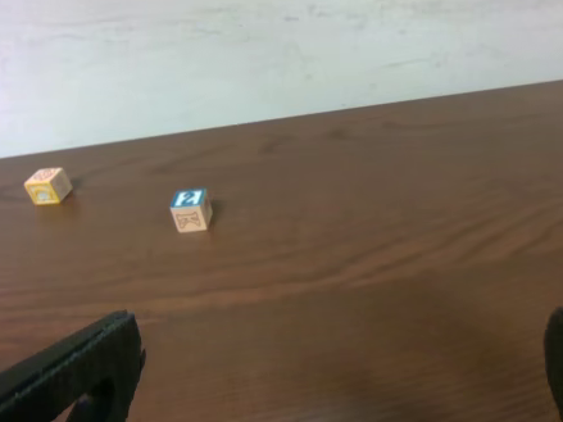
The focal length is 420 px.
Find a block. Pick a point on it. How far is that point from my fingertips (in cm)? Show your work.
Where the fingertips would meet: at (335, 342), depth: about 9.5 cm
Block: at (48, 185), depth: about 45.4 cm
Forward = object depth - fingertip depth = 45.4 - 9.5 = 35.9 cm
Right of the fingertips: about -31.6 cm
Down from the fingertips: about -3.9 cm
Distance = sqrt(forward^2 + right^2 + down^2) = sqrt(35.9^2 + (-31.6)^2 + (-3.9)^2) = 48.0 cm
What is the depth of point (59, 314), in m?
0.328
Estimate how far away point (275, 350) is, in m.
0.287
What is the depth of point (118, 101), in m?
0.586
